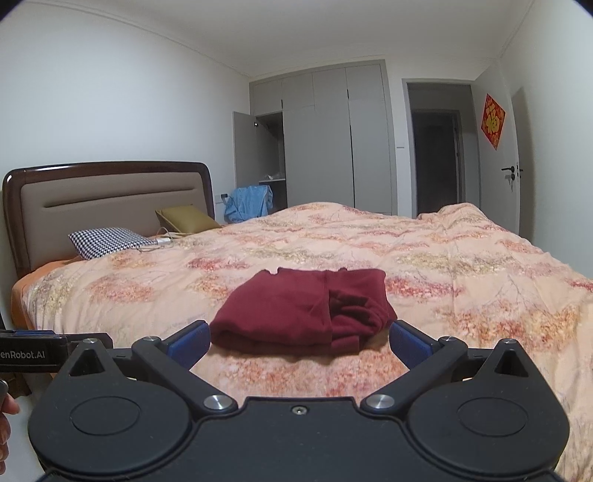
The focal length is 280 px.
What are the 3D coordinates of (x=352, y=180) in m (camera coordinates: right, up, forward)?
(0.586, 0.859, 3.042)

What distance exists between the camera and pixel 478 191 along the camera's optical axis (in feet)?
11.245

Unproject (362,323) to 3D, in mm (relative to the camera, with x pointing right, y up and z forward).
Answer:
(84, -91, 363)

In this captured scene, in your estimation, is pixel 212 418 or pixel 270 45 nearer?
pixel 212 418

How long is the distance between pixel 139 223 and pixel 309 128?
225.1cm

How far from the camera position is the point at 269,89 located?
3130mm

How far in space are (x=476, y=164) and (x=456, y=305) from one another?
404.3 cm

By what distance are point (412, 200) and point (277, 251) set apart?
2.431 meters

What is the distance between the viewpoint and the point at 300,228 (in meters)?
1.479

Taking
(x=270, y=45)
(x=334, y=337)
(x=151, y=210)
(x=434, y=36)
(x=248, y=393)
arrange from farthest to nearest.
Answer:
(x=270, y=45), (x=434, y=36), (x=151, y=210), (x=334, y=337), (x=248, y=393)

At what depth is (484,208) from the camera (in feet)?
8.366

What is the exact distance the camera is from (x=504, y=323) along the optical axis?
34.6 cm

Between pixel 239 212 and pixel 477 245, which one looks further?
pixel 239 212

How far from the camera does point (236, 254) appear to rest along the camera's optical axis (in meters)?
0.917

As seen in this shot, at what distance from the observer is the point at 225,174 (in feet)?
9.702

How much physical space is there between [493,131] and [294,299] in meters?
2.755

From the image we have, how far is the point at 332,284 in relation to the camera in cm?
51.1

